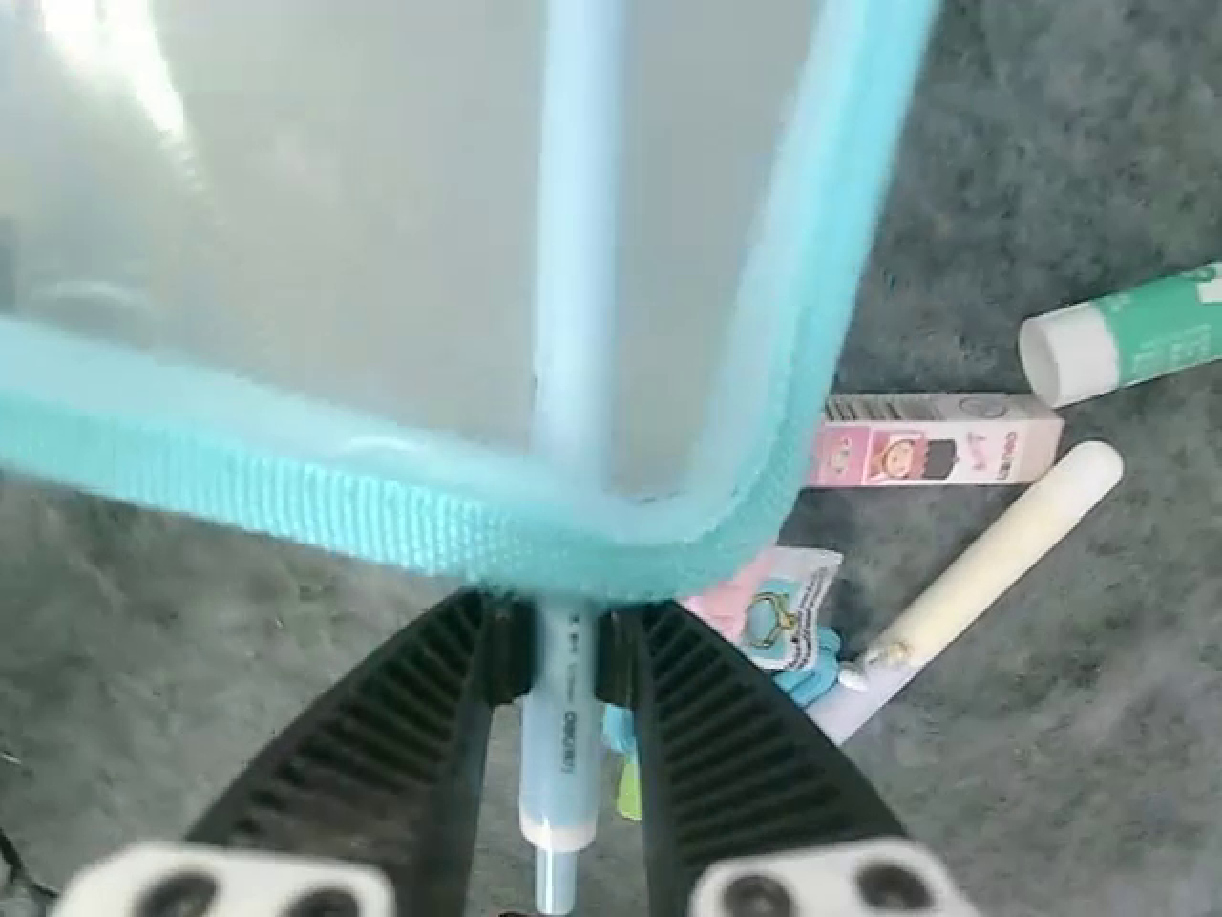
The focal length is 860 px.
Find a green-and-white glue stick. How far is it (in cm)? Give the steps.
Location: (1146, 335)
Edges: (1115, 295), (1142, 381)
Size in pixels = √((1142 - 1115)² + (381 - 295)²) = 90 px
Actual size ≈ 1.9 cm
Distance = focal length × actual size / size in pixels = 860 × 1.9 / 90 = 18.2 cm
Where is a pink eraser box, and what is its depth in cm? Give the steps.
Location: (936, 440)
Edges: (935, 394), (935, 484)
Size in pixels = 484 - 394 = 90 px
Actual size ≈ 2.0 cm
Distance = focal length × actual size / size in pixels = 860 × 2.0 / 90 = 19.1 cm
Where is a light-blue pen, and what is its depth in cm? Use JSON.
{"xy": [550, 805], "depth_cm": 13.8}
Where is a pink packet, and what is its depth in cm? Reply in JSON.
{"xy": [764, 612], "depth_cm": 22.0}
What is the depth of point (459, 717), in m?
0.099
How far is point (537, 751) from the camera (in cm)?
13.4
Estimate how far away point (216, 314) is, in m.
0.198
